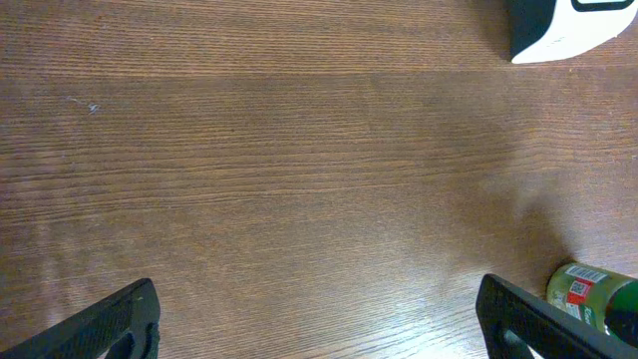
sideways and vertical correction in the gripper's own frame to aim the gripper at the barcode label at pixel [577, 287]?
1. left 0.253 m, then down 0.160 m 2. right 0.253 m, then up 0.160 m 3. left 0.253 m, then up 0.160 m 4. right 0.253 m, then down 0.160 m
4
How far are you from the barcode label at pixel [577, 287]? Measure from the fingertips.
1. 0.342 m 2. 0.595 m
1
